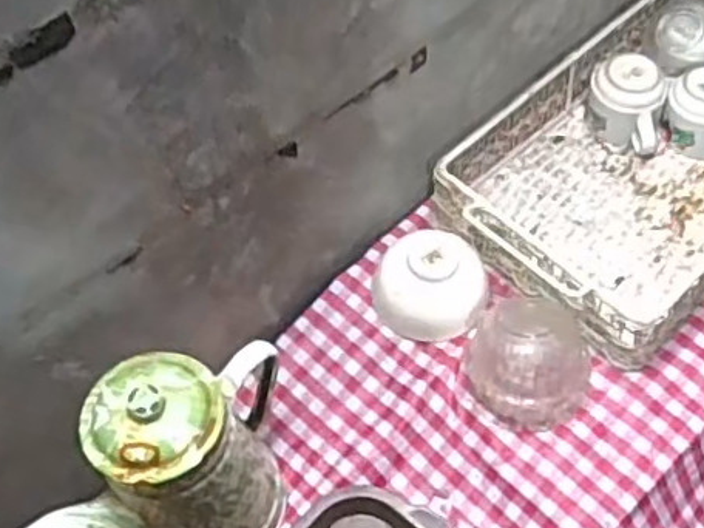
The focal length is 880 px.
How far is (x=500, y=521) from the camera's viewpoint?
0.753 meters

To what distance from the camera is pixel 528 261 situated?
78.0cm

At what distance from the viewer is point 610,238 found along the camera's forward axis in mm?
875

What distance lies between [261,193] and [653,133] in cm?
43.7

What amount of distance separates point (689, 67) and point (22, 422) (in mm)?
732

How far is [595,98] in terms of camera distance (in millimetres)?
929

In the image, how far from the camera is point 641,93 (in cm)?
90.7

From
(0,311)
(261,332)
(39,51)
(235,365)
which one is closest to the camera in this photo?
(39,51)

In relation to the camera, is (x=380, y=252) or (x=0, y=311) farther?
(x=380, y=252)

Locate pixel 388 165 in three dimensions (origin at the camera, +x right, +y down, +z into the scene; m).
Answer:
(0.035, -0.093, 0.845)

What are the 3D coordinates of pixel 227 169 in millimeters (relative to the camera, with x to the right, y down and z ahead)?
(-93, -71, 681)

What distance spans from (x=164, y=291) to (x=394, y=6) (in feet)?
0.950

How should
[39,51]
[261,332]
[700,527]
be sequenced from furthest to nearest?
[261,332], [700,527], [39,51]

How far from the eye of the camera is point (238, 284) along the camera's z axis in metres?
0.783

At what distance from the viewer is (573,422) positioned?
76.7 cm

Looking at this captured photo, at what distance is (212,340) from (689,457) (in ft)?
1.435

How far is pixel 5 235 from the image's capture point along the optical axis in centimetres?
57.3

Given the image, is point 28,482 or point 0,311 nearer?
point 0,311

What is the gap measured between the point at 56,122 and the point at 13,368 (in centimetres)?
20.4

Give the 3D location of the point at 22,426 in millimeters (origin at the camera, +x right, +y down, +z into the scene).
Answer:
(-250, 125, 698)

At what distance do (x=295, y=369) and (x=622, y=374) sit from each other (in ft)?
1.001

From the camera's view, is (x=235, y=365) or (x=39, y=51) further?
(x=235, y=365)

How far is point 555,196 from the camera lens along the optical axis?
35.86 inches
